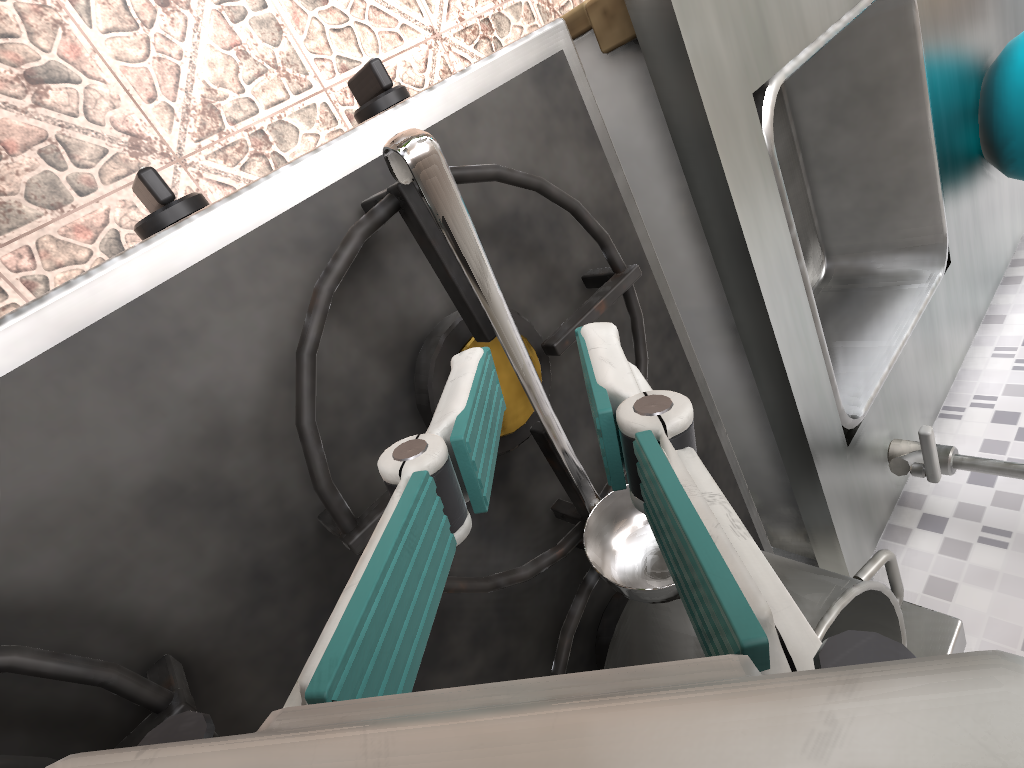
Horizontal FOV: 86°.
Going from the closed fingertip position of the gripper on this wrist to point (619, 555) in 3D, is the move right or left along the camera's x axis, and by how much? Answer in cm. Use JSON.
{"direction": "right", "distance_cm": 6.6}

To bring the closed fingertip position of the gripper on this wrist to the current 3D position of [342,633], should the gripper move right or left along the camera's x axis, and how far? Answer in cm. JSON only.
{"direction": "left", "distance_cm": 3.5}

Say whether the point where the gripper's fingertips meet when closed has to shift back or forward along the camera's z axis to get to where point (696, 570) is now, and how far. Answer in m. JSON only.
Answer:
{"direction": "back", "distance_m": 0.088}

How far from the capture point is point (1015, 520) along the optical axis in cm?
65.1

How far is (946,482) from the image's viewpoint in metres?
0.728

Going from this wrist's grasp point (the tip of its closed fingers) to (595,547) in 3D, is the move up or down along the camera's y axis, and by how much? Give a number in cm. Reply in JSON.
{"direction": "down", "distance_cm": 10.8}

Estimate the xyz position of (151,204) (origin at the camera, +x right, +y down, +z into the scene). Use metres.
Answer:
(-0.202, -0.100, 0.309)

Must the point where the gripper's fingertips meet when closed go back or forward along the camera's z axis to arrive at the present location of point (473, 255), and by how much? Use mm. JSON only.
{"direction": "forward", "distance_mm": 113}

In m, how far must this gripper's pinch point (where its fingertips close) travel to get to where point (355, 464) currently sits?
0.192

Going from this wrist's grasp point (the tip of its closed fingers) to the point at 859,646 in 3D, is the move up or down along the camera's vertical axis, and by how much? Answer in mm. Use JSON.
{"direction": "down", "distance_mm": 22}

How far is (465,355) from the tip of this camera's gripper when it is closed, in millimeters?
27

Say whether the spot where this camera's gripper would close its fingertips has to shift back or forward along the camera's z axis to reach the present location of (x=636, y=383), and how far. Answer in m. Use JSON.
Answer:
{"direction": "back", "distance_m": 0.032}

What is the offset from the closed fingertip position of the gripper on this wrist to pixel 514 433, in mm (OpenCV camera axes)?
(-7, 31, 201)

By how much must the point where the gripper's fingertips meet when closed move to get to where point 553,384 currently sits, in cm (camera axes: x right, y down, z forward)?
(2.3, -0.2, 24.9)

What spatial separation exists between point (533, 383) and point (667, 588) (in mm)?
142

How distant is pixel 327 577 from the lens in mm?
323

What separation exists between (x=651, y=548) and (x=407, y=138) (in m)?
0.299

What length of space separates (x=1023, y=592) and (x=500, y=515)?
1.966 ft

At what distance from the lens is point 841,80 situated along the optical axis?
2.431 ft

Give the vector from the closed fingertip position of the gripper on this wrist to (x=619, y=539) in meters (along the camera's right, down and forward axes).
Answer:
(0.068, 0.107, 0.219)
